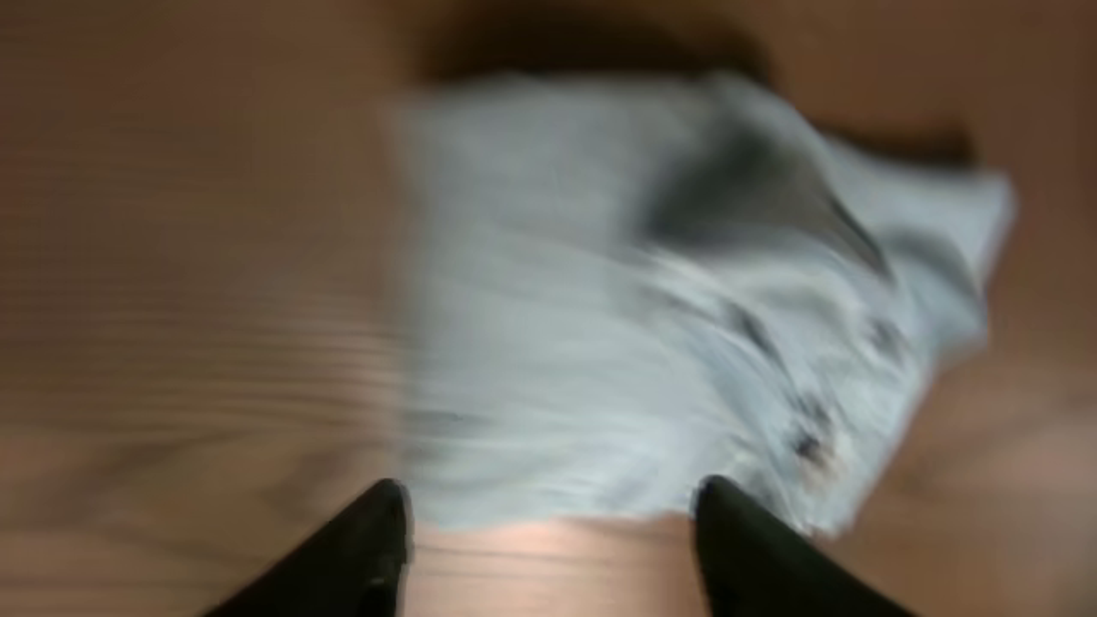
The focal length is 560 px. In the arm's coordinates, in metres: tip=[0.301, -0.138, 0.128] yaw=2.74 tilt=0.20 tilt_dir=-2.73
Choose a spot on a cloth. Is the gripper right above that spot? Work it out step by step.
Cloth: at (695, 299)
Where the gripper would land: (503, 287)
Error right in the picture: about 0.081 m
Error up in the picture: about -0.006 m
Picture right, in the arm's axes = (cos(yaw), sin(yaw)) = (cos(2.74), sin(2.74)) = (-0.920, 0.391)
Picture up, in the arm's axes = (-sin(yaw), cos(yaw)) = (-0.391, -0.920)
Move = error right * picture right + error up * picture up = 0.081 * (-0.920, 0.391) + (-0.006) * (-0.391, -0.920) = (-0.072, 0.037) m
Goal = tip + move = (0.301, -0.138) + (-0.072, 0.037) = (0.229, -0.101) m
Length of the move = sqrt((-0.072)^2 + 0.037^2) = 0.081 m
Lined up (within 0.02 m)? 0.081 >= 0.02, so no
